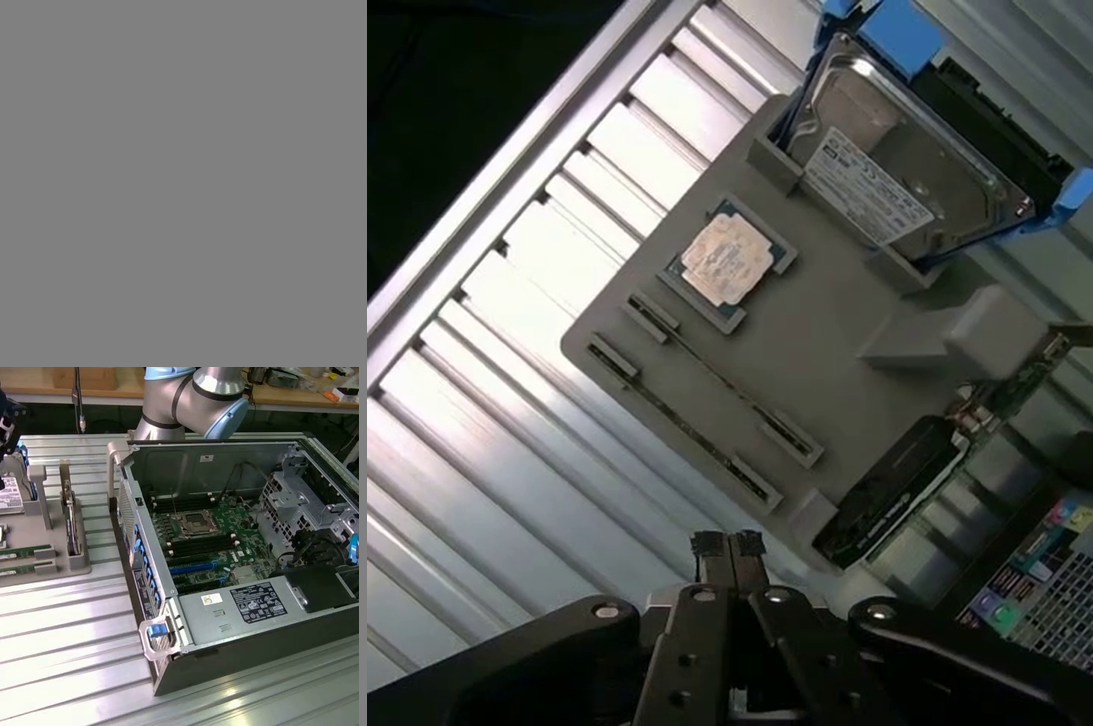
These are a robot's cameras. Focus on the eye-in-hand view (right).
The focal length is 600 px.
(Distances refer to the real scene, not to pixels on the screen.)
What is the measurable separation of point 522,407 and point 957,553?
0.286m

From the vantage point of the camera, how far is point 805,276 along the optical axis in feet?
1.192

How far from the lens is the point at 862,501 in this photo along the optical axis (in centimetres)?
32.1

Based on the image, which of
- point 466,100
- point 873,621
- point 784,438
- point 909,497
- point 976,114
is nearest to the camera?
point 873,621

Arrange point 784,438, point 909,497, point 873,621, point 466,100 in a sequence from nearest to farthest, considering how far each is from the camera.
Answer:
point 873,621 < point 909,497 < point 784,438 < point 466,100

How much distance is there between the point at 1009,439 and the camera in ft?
1.258

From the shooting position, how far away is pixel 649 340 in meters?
0.356

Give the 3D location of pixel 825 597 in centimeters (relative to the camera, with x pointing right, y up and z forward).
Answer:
(5.9, -14.6, 37.3)

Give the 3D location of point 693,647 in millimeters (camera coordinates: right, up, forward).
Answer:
(-6, -43, 89)

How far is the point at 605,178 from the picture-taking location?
1.192 feet

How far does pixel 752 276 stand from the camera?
1.142 feet

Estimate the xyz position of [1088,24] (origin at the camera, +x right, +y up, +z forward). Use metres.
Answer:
(0.222, 0.211, 0.387)

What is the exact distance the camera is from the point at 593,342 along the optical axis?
0.332 m

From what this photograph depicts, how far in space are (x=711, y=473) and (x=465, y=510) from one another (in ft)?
0.512

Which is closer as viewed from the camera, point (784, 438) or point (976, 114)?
point (976, 114)

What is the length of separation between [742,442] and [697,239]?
0.403 ft

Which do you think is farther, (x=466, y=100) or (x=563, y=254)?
(x=466, y=100)

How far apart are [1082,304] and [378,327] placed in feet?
1.443

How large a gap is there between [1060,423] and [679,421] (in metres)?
0.239

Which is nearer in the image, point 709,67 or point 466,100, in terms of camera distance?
point 709,67

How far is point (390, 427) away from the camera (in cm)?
35.5

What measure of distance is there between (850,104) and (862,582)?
0.276m

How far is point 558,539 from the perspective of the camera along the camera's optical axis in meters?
0.361
